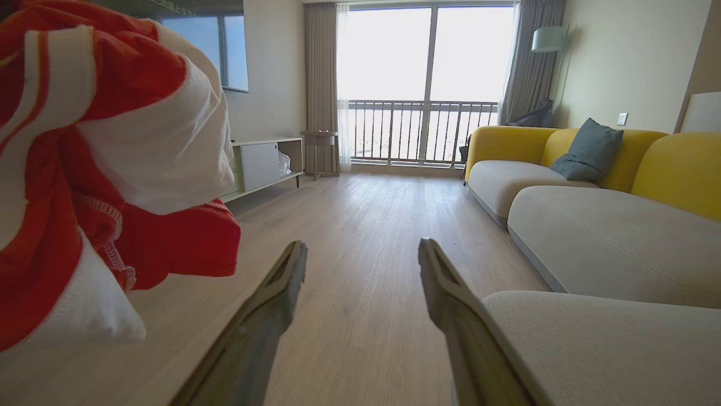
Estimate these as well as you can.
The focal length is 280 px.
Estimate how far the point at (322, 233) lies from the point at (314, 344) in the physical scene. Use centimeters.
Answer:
It comes to 86.5 centimeters.
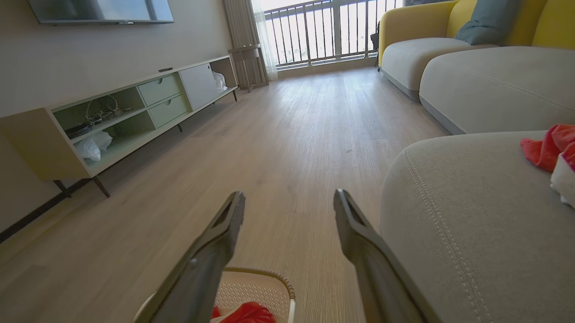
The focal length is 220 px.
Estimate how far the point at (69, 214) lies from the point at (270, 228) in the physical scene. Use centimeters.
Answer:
It comes to 113.3 centimeters.
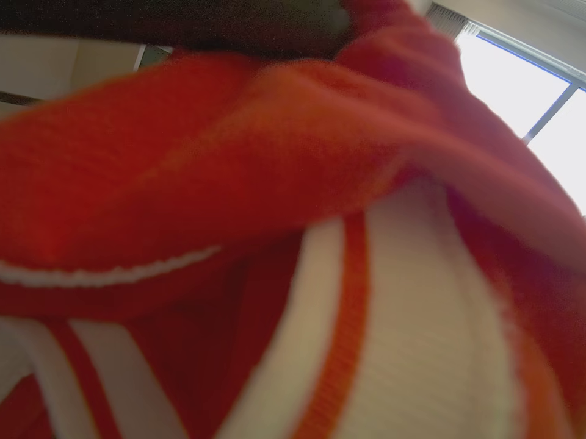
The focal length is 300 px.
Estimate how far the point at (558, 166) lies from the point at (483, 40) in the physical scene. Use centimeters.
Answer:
It comes to 143.9 centimeters.
